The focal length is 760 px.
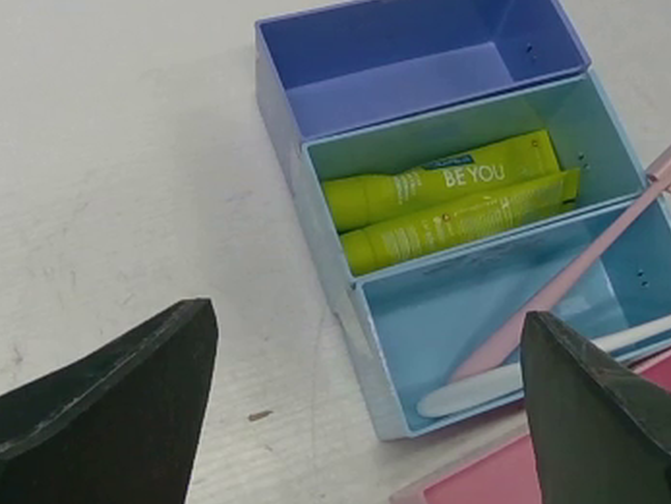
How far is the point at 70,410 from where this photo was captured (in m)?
0.093

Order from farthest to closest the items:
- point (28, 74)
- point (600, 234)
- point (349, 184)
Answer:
point (28, 74) > point (349, 184) > point (600, 234)

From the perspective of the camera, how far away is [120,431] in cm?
10.4

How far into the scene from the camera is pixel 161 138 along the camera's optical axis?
441 mm

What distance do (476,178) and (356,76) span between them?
103 mm

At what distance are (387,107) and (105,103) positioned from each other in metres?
0.165

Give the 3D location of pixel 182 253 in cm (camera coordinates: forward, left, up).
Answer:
(42.0, 8.2, -0.1)

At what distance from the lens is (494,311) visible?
423mm

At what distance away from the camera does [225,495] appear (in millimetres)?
382

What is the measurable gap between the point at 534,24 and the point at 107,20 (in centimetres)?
25.4

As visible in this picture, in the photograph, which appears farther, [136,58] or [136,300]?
[136,58]

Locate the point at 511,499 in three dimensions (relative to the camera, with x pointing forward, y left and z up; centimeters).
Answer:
(39.1, -9.2, -12.9)

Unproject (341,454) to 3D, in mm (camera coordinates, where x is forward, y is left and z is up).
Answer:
(393, -3, -104)

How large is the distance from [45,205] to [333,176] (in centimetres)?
15.6

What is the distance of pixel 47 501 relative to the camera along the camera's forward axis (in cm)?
8.4

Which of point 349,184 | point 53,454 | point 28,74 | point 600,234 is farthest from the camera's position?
point 28,74

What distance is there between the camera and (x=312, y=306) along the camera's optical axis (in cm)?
41.8

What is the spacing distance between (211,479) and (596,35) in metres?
0.372

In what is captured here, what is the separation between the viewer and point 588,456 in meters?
0.095

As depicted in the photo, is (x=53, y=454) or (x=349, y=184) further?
(x=349, y=184)

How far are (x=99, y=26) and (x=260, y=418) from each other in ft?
0.826

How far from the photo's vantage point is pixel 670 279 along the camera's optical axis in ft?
1.249

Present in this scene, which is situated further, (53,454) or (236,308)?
(236,308)
